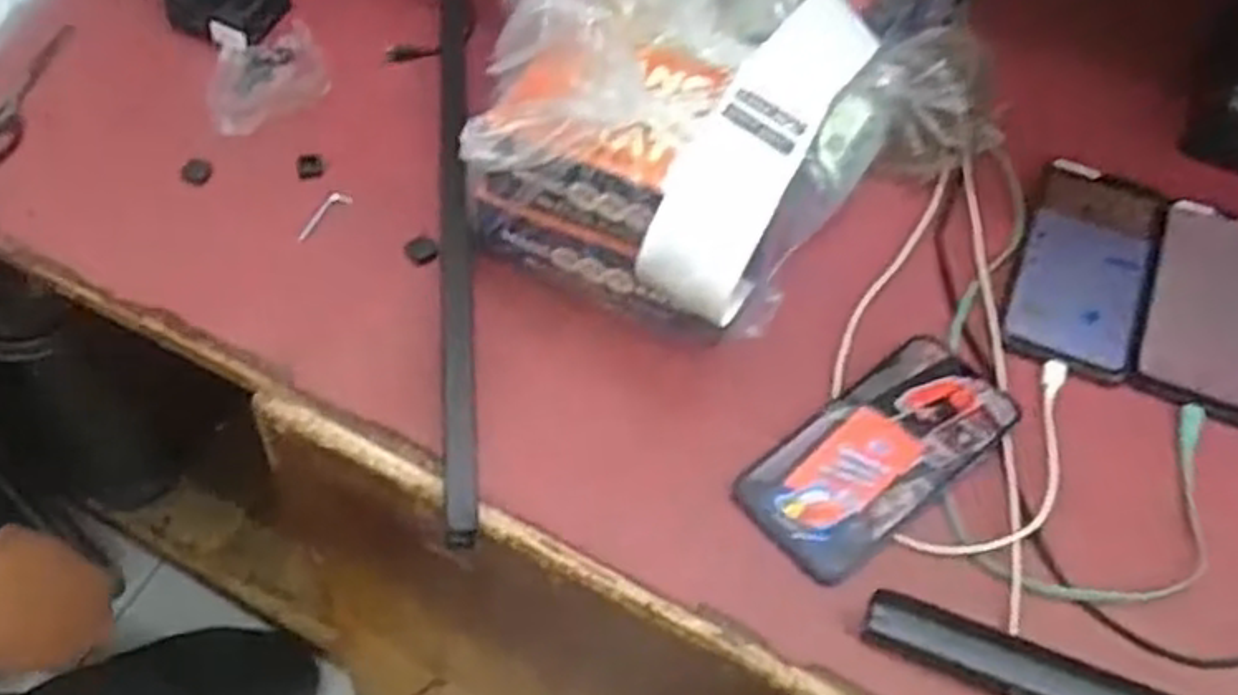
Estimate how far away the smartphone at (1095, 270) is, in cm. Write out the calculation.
Edges: (1110, 176), (1062, 360)
Actual size across the line of sight ~ 12.4 cm
Size in pixels = sqrt((1110 - 1062)**2 + (360 - 176)**2) = 190 px
Focal length ~ 1030 px
Distance from the camera = focal length * actual size / size in pixels = 1030 * 12.4 / 190 = 67.2 cm
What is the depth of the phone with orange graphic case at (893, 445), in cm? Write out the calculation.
Edges: (773, 544), (970, 365)
Actual size across the line of sight ~ 15.6 cm
Size in pixels = sqrt((970 - 773)**2 + (544 - 365)**2) = 266 px
Distance from the camera = focal length * actual size / size in pixels = 1030 * 15.6 / 266 = 60.4 cm
